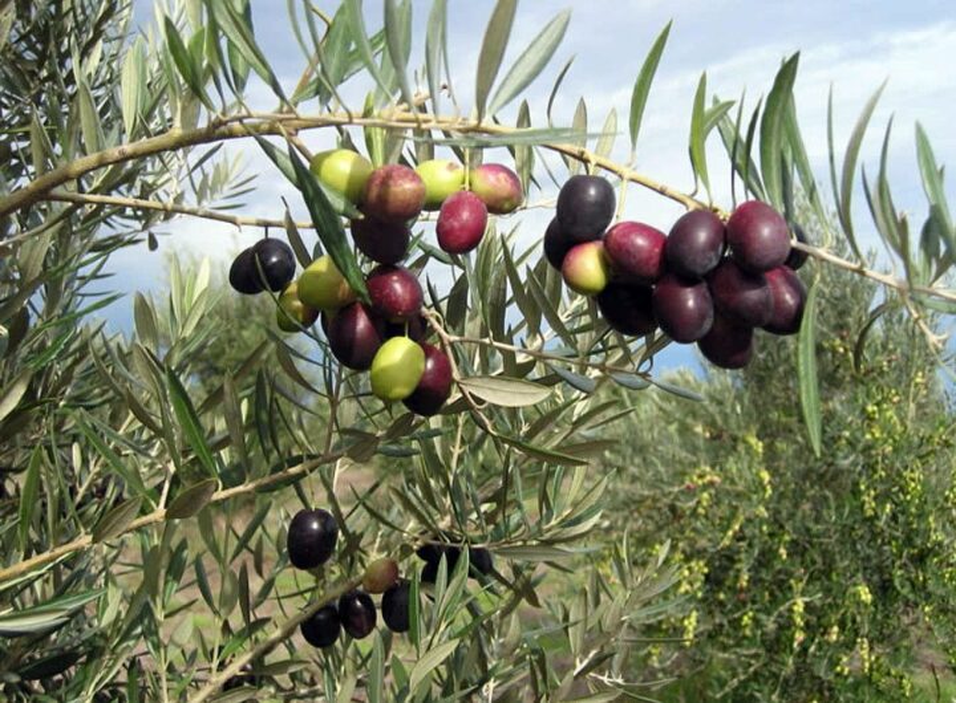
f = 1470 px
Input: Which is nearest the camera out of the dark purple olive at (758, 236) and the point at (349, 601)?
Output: dark purple olive at (758, 236)
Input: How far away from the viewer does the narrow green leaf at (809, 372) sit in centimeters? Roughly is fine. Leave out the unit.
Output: 46
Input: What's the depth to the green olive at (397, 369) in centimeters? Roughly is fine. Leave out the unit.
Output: 52
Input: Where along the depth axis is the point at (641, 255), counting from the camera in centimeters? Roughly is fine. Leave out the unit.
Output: 49
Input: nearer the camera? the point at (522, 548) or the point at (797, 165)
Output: point at (797, 165)
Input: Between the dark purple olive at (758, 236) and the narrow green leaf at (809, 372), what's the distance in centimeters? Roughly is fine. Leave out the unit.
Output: 5
